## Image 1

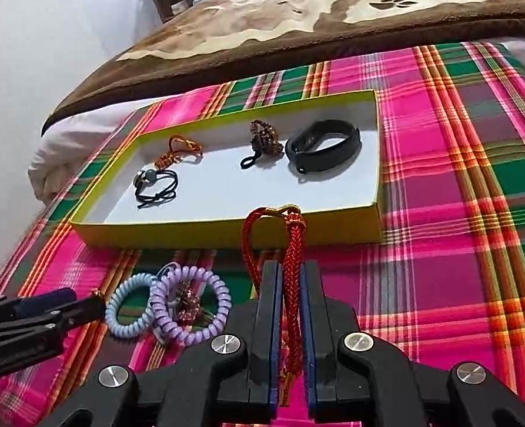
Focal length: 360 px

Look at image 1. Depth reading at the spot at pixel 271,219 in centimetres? 22.8
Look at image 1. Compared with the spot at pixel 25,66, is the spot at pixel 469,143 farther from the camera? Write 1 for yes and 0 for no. 0
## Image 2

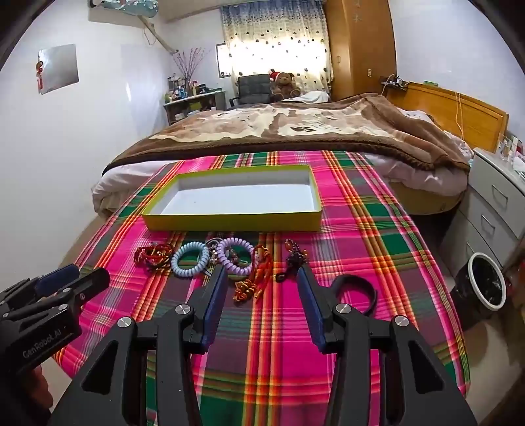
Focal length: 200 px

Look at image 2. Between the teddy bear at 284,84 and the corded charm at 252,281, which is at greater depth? teddy bear
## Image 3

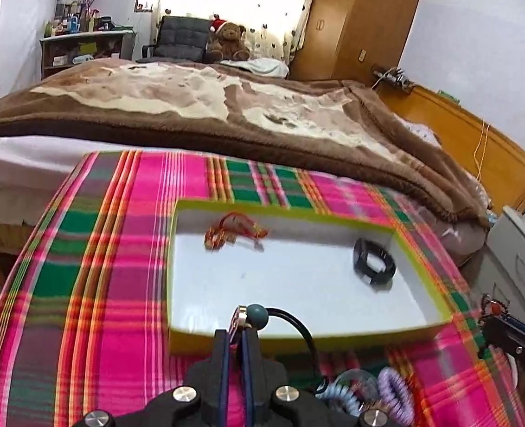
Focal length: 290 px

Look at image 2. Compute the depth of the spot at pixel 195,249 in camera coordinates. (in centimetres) 25.9
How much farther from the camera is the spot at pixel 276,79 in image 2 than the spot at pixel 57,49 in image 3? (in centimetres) 49.1
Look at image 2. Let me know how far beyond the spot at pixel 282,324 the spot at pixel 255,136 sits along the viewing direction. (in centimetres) 63.4
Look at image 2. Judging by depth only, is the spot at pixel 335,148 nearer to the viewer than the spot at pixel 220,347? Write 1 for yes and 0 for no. 0
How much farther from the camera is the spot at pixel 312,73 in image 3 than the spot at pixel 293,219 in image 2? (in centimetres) 185.6
